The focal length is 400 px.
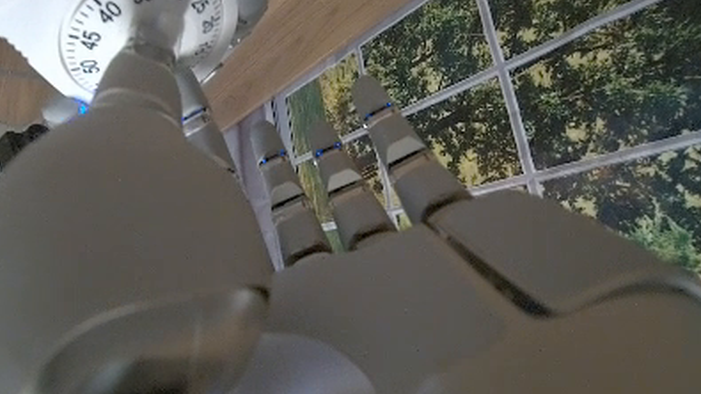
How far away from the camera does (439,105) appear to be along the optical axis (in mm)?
590

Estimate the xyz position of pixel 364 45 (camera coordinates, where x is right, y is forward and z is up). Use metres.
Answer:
(0.019, 0.667, 0.234)

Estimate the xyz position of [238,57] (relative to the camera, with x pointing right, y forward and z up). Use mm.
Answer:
(-194, 647, 221)

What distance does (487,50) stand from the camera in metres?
0.55

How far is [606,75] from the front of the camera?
0.47m

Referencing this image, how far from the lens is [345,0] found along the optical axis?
567mm

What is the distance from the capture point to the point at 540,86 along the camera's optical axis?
0.51 m

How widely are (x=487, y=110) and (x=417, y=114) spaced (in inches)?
3.84

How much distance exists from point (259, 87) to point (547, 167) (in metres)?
0.50

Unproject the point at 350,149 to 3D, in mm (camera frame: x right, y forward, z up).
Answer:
(-5, 696, 76)

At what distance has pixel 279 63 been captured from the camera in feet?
2.28

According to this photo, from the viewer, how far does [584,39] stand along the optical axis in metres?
0.48

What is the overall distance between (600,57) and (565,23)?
0.168ft

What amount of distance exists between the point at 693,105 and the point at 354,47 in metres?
0.42

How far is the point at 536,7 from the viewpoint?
0.51 metres

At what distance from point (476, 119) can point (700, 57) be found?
20.1cm

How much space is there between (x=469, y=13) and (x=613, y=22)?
0.15m

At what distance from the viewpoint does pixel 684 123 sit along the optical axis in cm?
44.4
